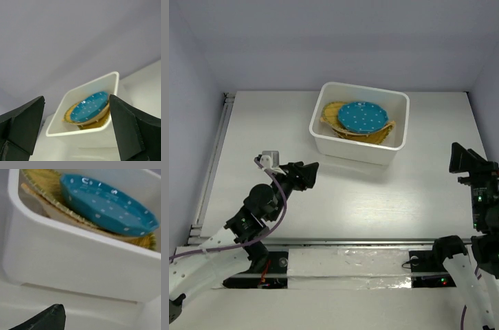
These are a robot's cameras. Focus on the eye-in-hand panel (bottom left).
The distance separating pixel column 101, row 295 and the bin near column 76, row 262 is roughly 12.1 cm.
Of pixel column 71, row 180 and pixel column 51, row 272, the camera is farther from pixel column 71, row 180.
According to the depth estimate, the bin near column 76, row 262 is 35.4 cm from the camera.
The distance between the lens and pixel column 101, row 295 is 44.6 cm.
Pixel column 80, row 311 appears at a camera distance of 42.9 cm.
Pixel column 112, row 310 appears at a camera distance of 46.2 cm.
